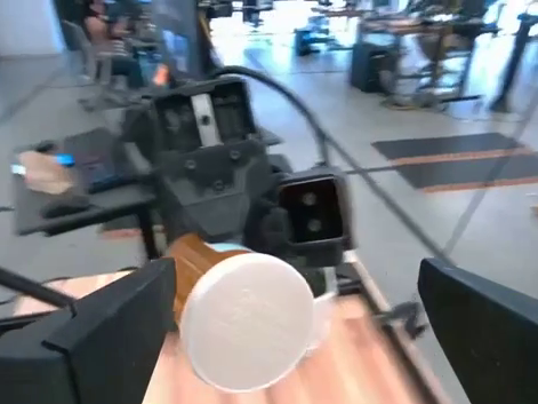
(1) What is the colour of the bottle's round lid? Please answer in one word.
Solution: White
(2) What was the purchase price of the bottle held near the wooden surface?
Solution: The photo does not show what the bottle cost, so its price cannot be determined.
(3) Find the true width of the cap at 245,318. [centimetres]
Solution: 4.4cm
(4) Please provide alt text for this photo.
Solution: A capped bottle is seen close to black robotic equipment above a wooden surface, with a workshop-like room in the background.
